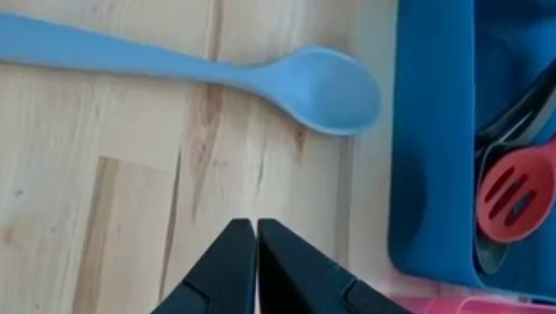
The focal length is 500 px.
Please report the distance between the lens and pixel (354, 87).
about 0.341 metres

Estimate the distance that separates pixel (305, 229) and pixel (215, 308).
about 0.255 metres

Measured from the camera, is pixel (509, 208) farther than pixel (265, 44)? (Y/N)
Y

